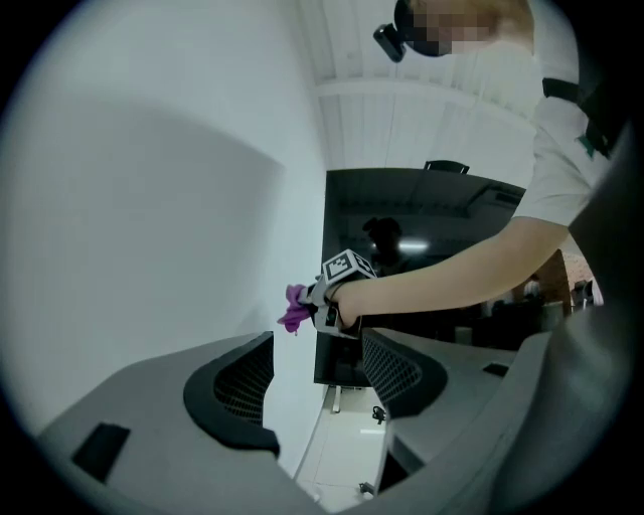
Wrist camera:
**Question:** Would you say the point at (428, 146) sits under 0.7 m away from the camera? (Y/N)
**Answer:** N.

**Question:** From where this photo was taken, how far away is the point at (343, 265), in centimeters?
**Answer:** In this image, the depth of the point at (343, 265) is roughly 27.2 cm.

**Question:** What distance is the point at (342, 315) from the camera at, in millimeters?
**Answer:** Relative to the camera, the point at (342, 315) sits at a depth of 251 mm.

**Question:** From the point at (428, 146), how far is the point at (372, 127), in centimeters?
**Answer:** The 3D distance between the point at (428, 146) and the point at (372, 127) comes to 70.1 cm.

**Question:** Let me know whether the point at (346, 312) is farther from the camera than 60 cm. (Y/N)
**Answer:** N.

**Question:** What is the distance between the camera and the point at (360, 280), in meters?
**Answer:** From the viewpoint of this photo, the point at (360, 280) is 0.259 m away.

